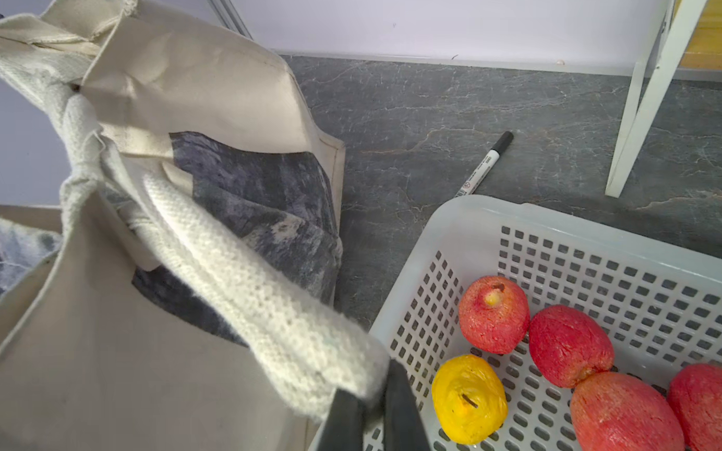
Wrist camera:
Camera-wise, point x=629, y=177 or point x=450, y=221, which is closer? point x=450, y=221
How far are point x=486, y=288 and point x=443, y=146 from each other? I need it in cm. 21.9
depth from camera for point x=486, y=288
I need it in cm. 29.7
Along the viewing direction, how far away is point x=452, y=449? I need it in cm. 29.6
